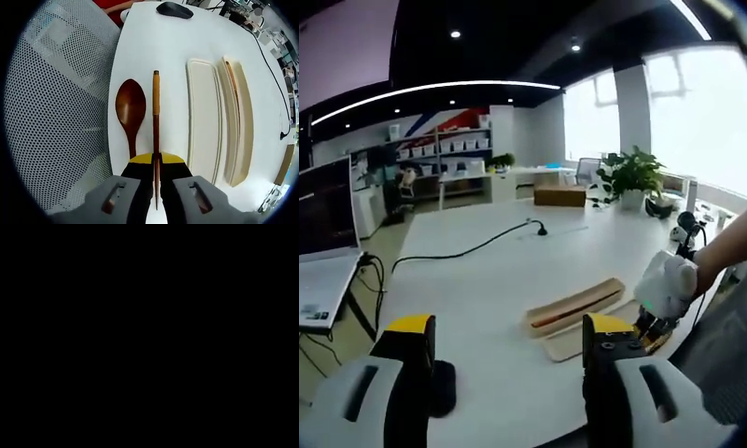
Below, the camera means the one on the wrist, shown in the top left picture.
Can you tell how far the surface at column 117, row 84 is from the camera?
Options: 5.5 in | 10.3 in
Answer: 5.5 in
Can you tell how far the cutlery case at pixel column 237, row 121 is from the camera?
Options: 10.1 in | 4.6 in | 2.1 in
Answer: 4.6 in
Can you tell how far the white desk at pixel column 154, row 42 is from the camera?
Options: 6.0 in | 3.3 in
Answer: 6.0 in
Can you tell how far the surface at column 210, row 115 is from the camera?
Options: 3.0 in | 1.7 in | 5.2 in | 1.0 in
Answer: 5.2 in
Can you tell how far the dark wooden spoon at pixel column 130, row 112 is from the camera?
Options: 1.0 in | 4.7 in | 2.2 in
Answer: 4.7 in
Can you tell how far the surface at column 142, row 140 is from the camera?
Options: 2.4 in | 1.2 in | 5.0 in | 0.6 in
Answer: 5.0 in
